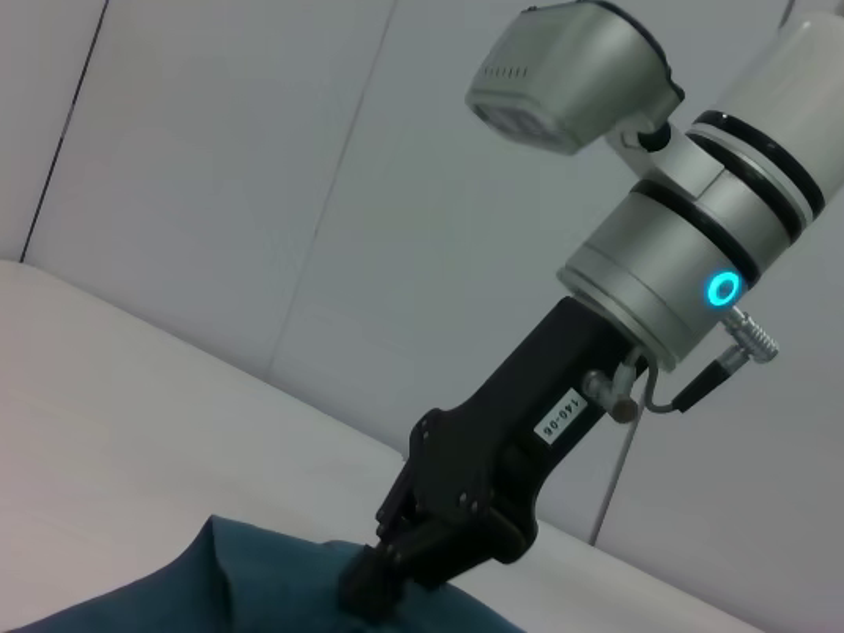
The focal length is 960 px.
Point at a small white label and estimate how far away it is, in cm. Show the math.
Position in the image: (566, 411)
Edge pixels: (541, 436), (580, 397)
Apparent size = √((580 − 541)² + (436 − 397)²) = 55 px
Actual size ≈ 2.4 cm
Distance from the camera = focal length × actual size ÷ apparent size = 960 × 2.4 ÷ 55 = 41.9 cm
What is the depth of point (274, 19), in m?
1.10
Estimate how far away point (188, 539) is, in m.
0.56
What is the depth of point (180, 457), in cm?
70.0
